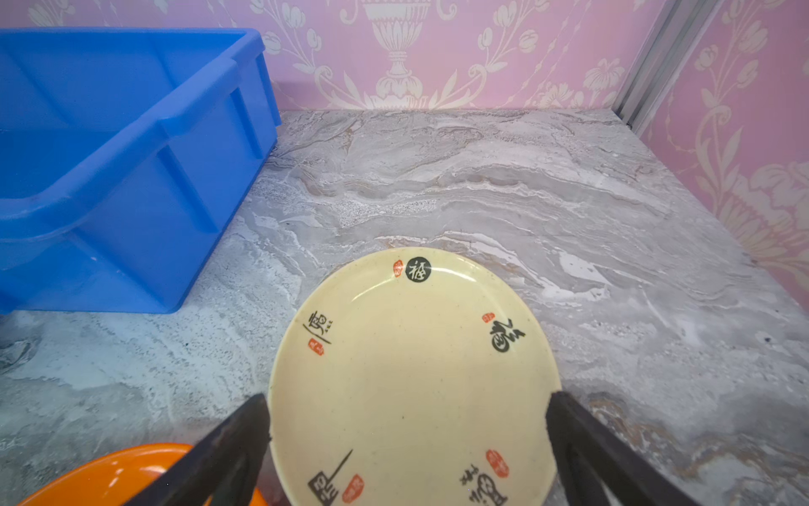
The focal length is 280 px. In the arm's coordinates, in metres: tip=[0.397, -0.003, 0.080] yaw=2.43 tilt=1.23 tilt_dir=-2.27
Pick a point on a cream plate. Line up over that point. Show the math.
Cream plate: at (414, 382)
Where the gripper would land: (407, 453)
Error right in the picture ≈ 0.004 m
Error up in the picture ≈ 0.032 m
Picture right, in the arm's axes = (cos(yaw), sin(yaw)) = (cos(2.43), sin(2.43)) = (-0.757, 0.653)
Picture up, in the arm's axes = (-sin(yaw), cos(yaw)) = (-0.653, -0.757)
Move = error right × picture right + error up × picture up = 0.004 × (-0.757, 0.653) + 0.032 × (-0.653, -0.757) = (-0.024, -0.022) m
Target = tip + move = (0.397, -0.003) + (-0.024, -0.022) = (0.373, -0.025) m
Distance to move = √((-0.024)² + (-0.022)²) = 0.033 m
Lined up to begin with (within 0.02 m)? 0.033 ≥ 0.02, so no
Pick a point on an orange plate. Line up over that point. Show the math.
Orange plate: at (108, 480)
Where the gripper would land: (407, 453)
Error right in the picture ≈ -0.137 m
Error up in the picture ≈ -0.013 m
Picture right, in the arm's axes = (cos(yaw), sin(yaw)) = (cos(2.43), sin(2.43)) = (-0.757, 0.653)
Picture up, in the arm's axes = (-sin(yaw), cos(yaw)) = (-0.653, -0.757)
Move = error right × picture right + error up × picture up = -0.137 × (-0.757, 0.653) + (-0.013) × (-0.653, -0.757) = (0.112, -0.080) m
Target = tip + move = (0.397, -0.003) + (0.112, -0.080) = (0.509, -0.083) m
Distance to move = √(0.112² + (-0.080)²) = 0.138 m
Lined up to begin with (within 0.02 m)? 0.138 ≥ 0.02, so no
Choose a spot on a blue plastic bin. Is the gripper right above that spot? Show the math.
Blue plastic bin: at (170, 117)
Where the gripper would land: (407, 453)
Error right in the picture ≈ -0.134 m
Error up in the picture ≈ 0.128 m
Picture right, in the arm's axes = (cos(yaw), sin(yaw)) = (cos(2.43), sin(2.43)) = (-0.757, 0.653)
Picture up, in the arm's axes = (-sin(yaw), cos(yaw)) = (-0.653, -0.757)
Move = error right × picture right + error up × picture up = -0.134 × (-0.757, 0.653) + 0.128 × (-0.653, -0.757) = (0.018, -0.184) m
Target = tip + move = (0.397, -0.003) + (0.018, -0.184) = (0.415, -0.187) m
Distance to move = √(0.018² + (-0.184)²) = 0.185 m
Lined up (within 0.02 m)? 0.185 ≥ 0.02, so no
